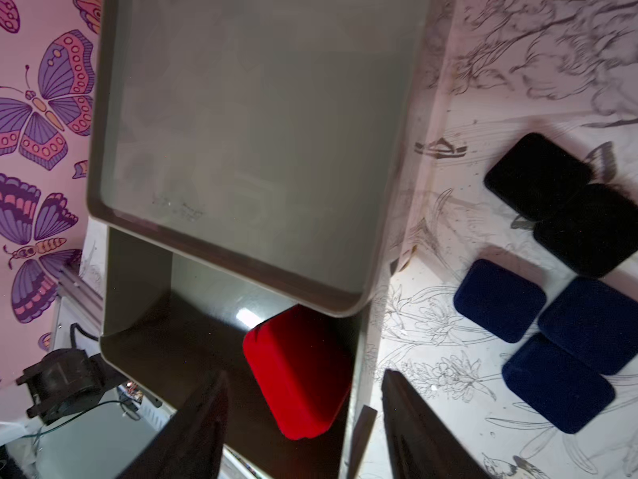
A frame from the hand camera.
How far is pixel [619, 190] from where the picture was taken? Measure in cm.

23.4 centimeters.

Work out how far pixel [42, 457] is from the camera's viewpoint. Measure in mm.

687 millimeters.

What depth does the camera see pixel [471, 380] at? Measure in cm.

28.3 centimeters.

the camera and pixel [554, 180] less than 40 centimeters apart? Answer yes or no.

Yes.

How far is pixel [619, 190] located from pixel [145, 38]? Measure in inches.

14.5 inches.

